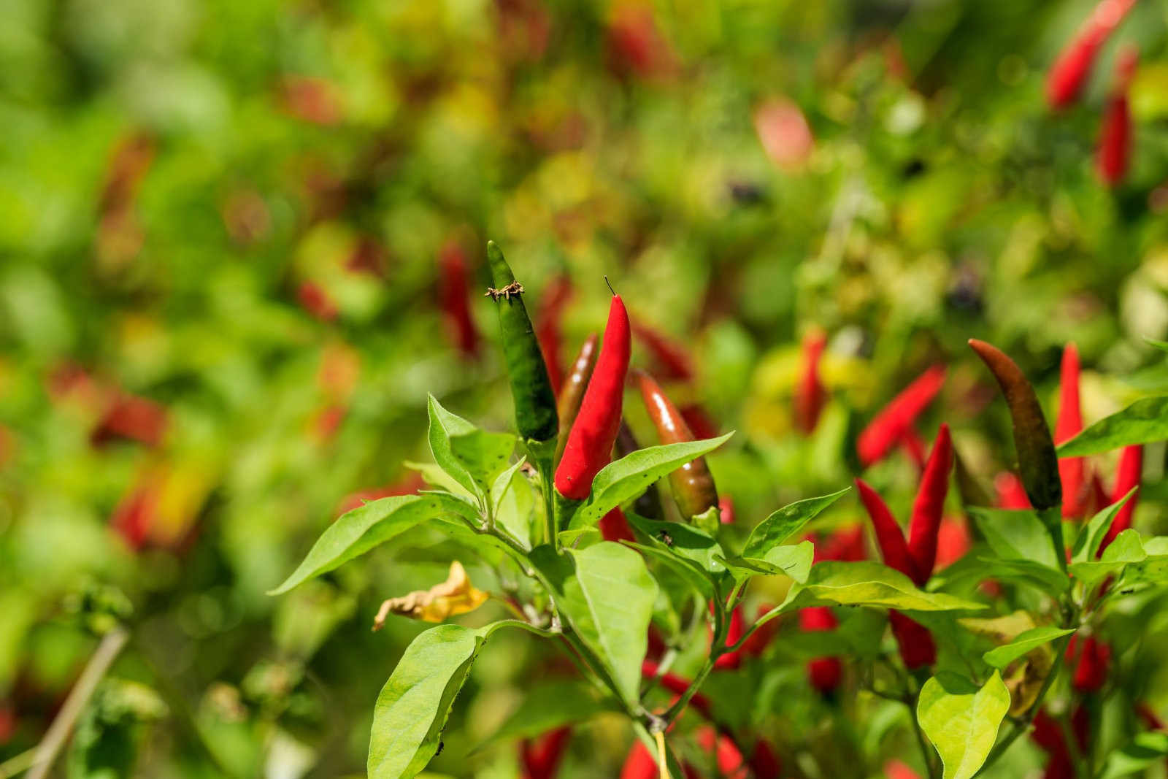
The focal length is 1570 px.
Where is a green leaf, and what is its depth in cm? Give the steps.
Pixel: (870, 589)
Edges: (793, 589), (982, 605)
Size in pixels = √((982 − 793)² + (605 − 589)²) = 190 px
Actual size ≈ 3.8 cm
Distance from the camera = focal length × actual size / size in pixels = 1570 × 3.8 / 190 = 31.4 cm
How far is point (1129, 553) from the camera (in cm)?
31.0
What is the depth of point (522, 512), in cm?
33.3
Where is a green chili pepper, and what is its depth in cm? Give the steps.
Pixel: (523, 355)
Edges: (492, 241), (543, 439)
Size in pixels = √((543 − 492)² + (439 − 241)²) = 204 px
Actual size ≈ 4.1 cm
Distance from the camera = focal length × actual size / size in pixels = 1570 × 4.1 / 204 = 31.6 cm
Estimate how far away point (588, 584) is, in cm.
29.3
